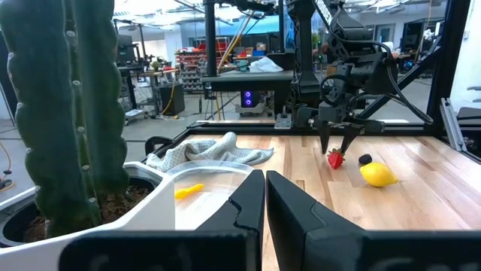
In the direction the gripper is pointing, how far off is the yellow lemon @ [378, 175]? Roughly is fine. Tell me briefly. -> The remaining forward travel before the fingers are even with the yellow lemon @ [378, 175] is 32cm.
How far in the gripper's pointing direction does the yellow-orange stick @ [183, 193] lie beyond the fingertips? Roughly is fine. Tell me briefly. -> Along the gripper's pointing direction, the yellow-orange stick @ [183, 193] lies ahead of the fingertips by 32cm.
how far to strafe and how far to raise or lower to aim at the yellow-orange stick @ [183, 193]
Roughly is fine. Tell me briefly. -> You point straight at the yellow-orange stick @ [183, 193] after moving 13cm to the left and 21cm down.
How far do I need to slide sideways to line up with the yellow lemon @ [378, 175]? Roughly is fine. Tell me briefly. -> Taken left-right from the claw, the yellow lemon @ [378, 175] is located 25cm to the right.
